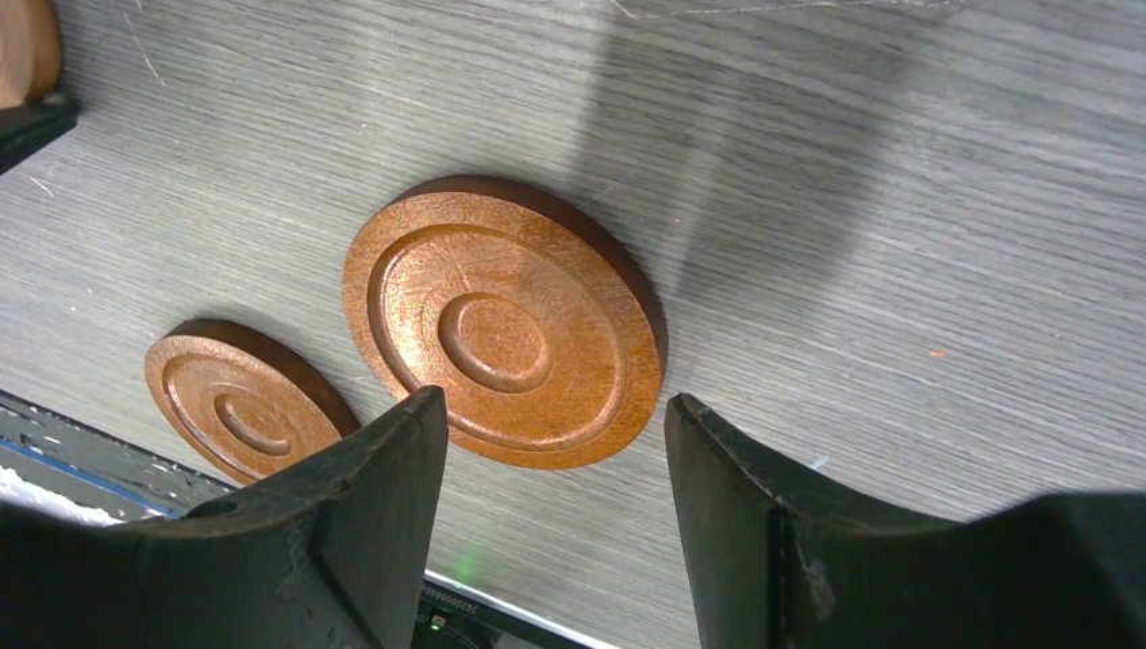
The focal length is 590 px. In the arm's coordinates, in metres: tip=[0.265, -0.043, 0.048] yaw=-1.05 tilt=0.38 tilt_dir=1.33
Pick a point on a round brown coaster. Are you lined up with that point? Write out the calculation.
Round brown coaster: at (503, 307)
Going straight down, the gripper lands at: (585, 331)
Offset right in the image ~ -0.028 m
Offset up in the image ~ 0.001 m
Image right, in the arm's axes = (cos(yaw), sin(yaw)) = (cos(-1.05), sin(-1.05)) = (0.498, -0.867)
Image up, in the arm's axes = (-sin(yaw), cos(yaw)) = (0.867, 0.498)
Move = offset right * image right + offset up * image up = -0.028 * (0.498, -0.867) + 0.001 * (0.867, 0.498) = (-0.013, 0.025) m
Goal = tip + move = (0.265, -0.043) + (-0.013, 0.025) = (0.252, -0.018) m
Length of the move = sqrt((-0.013)**2 + 0.025**2) = 0.028 m
Lined up (within 0.02 m)? 0.028 >= 0.02, so no
